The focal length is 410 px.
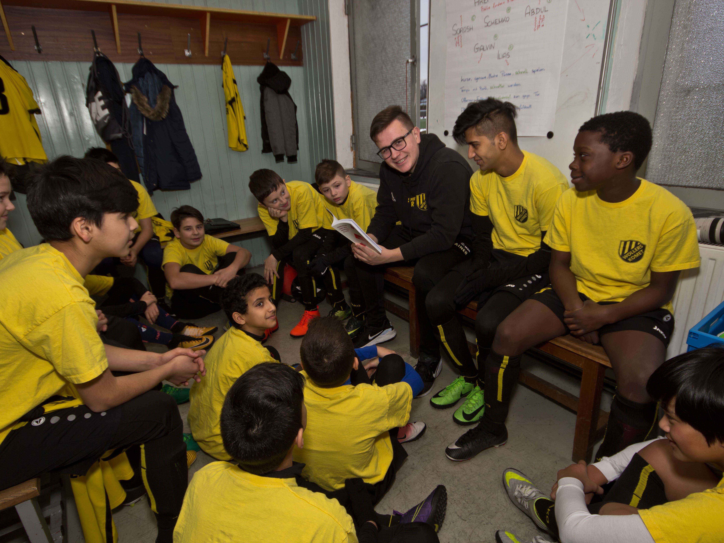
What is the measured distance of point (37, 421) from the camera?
3.66ft

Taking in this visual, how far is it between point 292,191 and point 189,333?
1.22 m

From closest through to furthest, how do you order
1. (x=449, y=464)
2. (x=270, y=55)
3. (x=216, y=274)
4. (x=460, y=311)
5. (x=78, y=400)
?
(x=78, y=400) < (x=449, y=464) < (x=460, y=311) < (x=216, y=274) < (x=270, y=55)

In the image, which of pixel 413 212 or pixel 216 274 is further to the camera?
pixel 216 274

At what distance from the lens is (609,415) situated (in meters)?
1.48

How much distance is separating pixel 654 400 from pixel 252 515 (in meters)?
1.22

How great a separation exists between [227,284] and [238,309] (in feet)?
1.71

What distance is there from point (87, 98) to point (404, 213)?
8.65 ft

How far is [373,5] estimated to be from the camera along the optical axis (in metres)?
3.32

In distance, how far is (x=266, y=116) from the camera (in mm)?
3771

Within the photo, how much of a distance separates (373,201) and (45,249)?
2.06 metres

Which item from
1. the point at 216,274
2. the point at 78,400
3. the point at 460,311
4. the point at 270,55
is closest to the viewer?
the point at 78,400

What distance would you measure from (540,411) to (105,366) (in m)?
1.80

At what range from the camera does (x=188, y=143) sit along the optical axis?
11.5ft

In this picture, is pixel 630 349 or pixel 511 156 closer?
pixel 630 349

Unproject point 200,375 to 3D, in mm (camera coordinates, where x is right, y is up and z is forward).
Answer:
(-585, -378, 1479)

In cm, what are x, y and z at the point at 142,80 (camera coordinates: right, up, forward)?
(-175, 152, 324)

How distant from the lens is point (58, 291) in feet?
3.34

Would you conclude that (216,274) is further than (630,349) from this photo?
Yes

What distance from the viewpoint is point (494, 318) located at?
5.58 ft

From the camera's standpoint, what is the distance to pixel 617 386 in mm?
1372

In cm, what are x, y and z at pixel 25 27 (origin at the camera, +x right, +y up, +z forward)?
(-238, 173, 288)

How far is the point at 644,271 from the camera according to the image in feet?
4.85
